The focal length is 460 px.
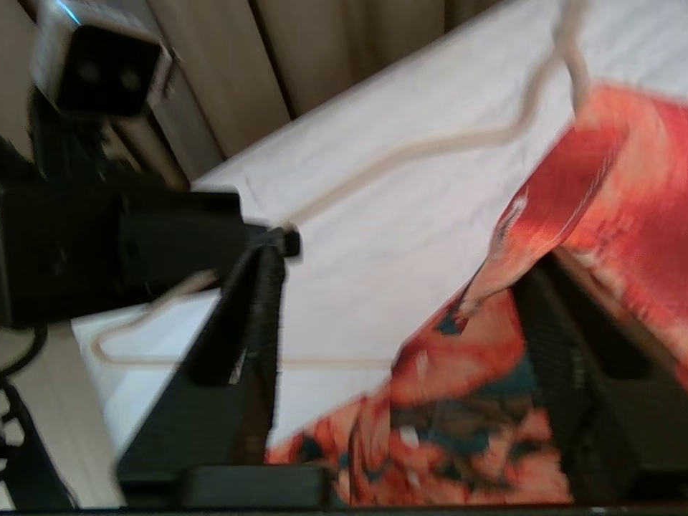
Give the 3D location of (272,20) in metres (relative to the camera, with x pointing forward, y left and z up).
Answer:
(1.325, 0.202, 0.678)

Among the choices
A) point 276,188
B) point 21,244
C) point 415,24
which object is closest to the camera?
point 21,244

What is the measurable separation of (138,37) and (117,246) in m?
0.10

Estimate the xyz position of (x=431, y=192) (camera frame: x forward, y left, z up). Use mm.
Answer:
(705, -135, 100)

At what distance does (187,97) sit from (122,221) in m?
1.35

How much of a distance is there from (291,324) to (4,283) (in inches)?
17.89

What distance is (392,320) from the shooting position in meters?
0.59

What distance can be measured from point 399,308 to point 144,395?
35.0 centimetres

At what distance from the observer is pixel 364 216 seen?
695 mm

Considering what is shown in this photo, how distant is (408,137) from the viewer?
30.19 inches

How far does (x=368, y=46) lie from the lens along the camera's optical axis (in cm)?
150.1

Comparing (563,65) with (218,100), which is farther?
(218,100)

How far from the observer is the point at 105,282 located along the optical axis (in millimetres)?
192

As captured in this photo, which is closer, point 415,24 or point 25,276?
point 25,276

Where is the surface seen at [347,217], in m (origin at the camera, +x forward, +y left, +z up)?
(0.697, -0.007, 0.060)

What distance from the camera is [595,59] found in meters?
0.82

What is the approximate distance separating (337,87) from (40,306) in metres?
1.46

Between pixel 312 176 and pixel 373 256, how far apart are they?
0.590 feet

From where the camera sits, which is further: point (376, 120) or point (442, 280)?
point (376, 120)

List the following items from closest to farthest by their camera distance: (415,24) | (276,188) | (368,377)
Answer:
(368,377), (276,188), (415,24)

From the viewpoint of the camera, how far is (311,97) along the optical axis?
151.9 cm

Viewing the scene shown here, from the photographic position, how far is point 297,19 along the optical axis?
132.5 cm

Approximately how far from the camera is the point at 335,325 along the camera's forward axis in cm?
60.9
